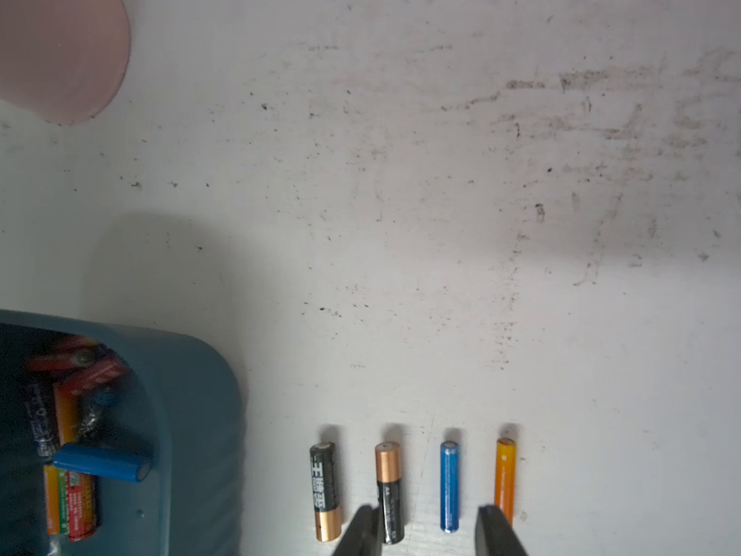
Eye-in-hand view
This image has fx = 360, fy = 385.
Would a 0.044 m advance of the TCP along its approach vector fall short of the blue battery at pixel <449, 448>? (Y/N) Y.
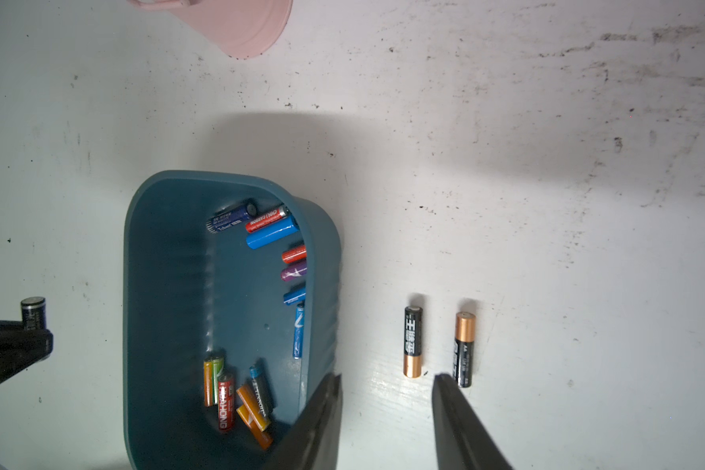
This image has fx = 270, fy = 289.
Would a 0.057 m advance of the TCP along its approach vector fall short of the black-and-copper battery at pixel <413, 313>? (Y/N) Y.
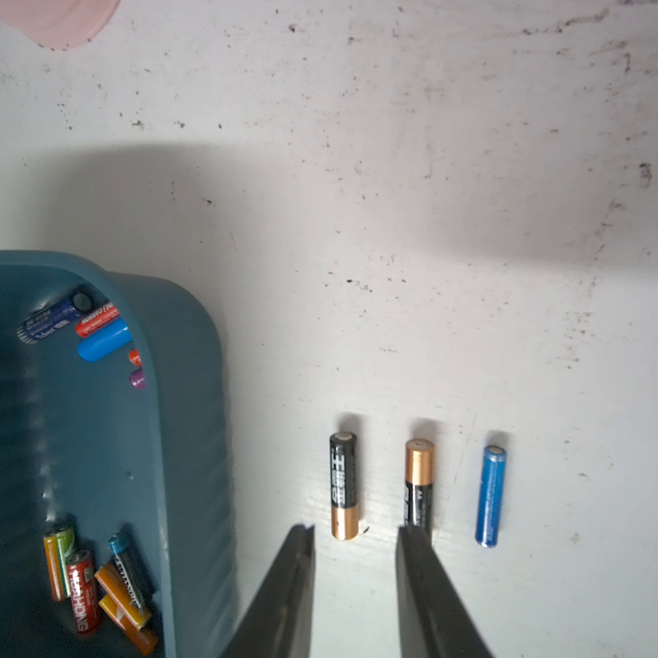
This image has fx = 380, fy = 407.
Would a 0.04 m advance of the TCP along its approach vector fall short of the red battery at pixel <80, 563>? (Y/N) Y.
